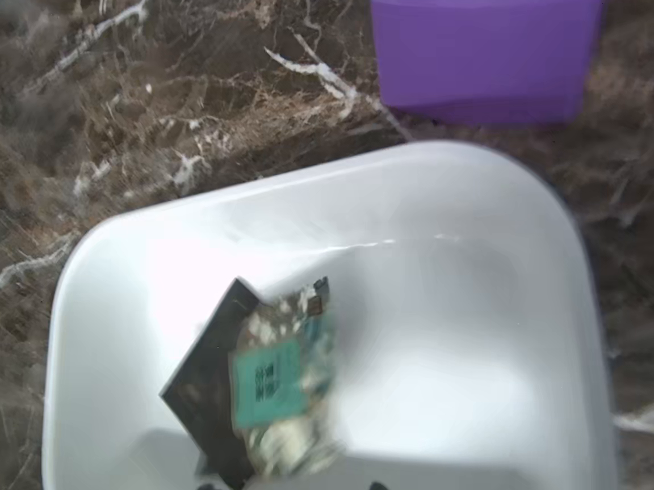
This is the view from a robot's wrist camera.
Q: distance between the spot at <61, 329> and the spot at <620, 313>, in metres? Roughly 0.269 meters.
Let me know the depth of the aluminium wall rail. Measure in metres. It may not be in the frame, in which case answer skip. skip
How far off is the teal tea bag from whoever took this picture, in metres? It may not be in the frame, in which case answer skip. Roughly 0.189 meters.
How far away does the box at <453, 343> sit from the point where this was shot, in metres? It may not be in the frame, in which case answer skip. Roughly 0.182 meters.
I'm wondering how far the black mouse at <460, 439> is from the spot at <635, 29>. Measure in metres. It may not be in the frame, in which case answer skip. skip
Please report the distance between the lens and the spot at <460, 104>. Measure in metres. Roughly 0.196 meters.
